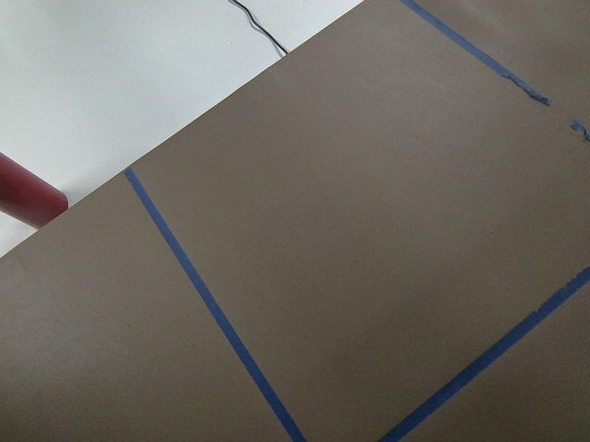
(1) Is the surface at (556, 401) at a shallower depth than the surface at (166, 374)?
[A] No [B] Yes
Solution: [B] Yes
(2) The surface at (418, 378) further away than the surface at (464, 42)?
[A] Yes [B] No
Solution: [B] No
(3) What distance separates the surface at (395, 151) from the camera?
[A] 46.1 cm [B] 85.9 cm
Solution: [A] 46.1 cm
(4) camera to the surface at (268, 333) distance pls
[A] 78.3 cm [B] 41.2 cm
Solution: [B] 41.2 cm
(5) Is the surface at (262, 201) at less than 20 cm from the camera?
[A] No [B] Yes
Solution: [A] No
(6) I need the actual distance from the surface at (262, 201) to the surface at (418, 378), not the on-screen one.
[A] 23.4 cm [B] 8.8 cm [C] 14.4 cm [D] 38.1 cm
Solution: [A] 23.4 cm
